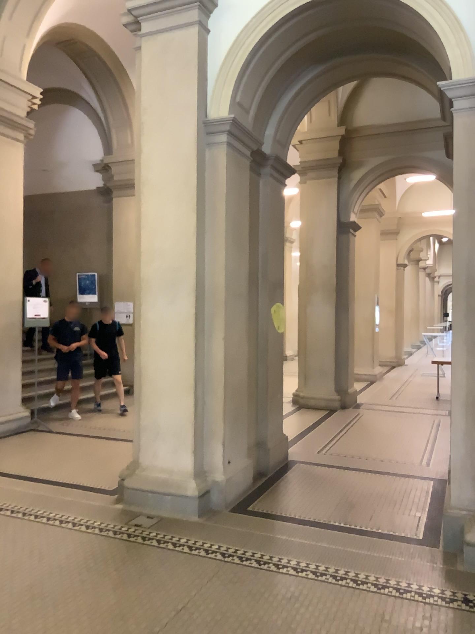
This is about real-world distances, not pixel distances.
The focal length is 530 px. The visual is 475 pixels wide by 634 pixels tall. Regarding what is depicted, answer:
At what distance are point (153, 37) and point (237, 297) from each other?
2.31 meters

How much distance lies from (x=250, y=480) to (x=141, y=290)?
1955 millimetres

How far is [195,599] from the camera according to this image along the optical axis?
296 centimetres

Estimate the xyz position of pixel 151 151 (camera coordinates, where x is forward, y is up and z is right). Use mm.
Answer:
(4473, 1339, -722)

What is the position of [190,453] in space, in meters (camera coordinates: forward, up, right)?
(4.37, -1.18, -0.38)

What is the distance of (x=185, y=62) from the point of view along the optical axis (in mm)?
4355

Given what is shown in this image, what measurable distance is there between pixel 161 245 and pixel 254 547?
2.41m

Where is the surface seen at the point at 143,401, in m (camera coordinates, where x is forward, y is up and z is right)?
(4.49, -0.77, -0.79)

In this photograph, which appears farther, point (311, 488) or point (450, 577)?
point (311, 488)

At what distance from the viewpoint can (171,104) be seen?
14.4ft

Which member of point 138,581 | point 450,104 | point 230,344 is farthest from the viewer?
point 230,344

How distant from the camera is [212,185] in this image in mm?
4520

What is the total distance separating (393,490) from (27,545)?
300 centimetres

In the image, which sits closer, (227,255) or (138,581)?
(138,581)

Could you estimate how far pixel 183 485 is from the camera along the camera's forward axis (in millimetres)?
4320

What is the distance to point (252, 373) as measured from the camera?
191 inches

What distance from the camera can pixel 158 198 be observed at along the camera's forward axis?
442 centimetres

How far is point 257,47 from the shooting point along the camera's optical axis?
14.1 ft

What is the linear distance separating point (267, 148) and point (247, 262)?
106cm

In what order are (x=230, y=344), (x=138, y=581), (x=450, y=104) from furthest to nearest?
(x=230, y=344) → (x=450, y=104) → (x=138, y=581)

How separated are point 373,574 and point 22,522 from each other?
8.42 feet

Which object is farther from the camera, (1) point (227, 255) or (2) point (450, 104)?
(1) point (227, 255)

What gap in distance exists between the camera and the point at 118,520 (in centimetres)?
404
